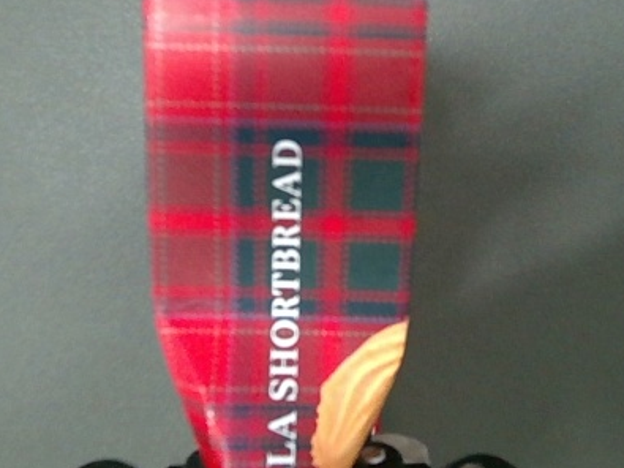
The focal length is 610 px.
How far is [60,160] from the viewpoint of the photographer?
206 mm

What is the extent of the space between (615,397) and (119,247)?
17.3 centimetres

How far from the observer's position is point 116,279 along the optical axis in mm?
213

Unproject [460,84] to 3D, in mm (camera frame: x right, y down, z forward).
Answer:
(46, -46, 186)

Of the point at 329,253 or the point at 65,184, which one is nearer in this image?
the point at 329,253

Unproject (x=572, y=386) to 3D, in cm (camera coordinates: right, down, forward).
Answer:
(8.7, 5.1, 20.1)

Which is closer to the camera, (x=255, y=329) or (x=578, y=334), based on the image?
(x=255, y=329)

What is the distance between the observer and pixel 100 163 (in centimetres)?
20.5

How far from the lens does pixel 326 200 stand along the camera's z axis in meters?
0.09

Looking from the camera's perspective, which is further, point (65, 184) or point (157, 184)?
point (65, 184)

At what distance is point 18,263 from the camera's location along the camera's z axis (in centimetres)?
21.6

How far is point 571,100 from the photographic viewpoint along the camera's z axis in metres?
0.18

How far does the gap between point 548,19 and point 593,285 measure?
8.5 cm

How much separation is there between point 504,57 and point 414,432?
12.8 cm

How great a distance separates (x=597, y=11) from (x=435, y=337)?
4.49 inches

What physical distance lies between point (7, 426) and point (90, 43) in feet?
0.46

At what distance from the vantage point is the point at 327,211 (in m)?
0.09

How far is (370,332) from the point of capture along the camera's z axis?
0.09 m

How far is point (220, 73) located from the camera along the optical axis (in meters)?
0.09

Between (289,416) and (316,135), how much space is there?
42mm

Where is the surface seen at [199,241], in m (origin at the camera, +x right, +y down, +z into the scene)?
(-0.016, 0.001, 0.090)
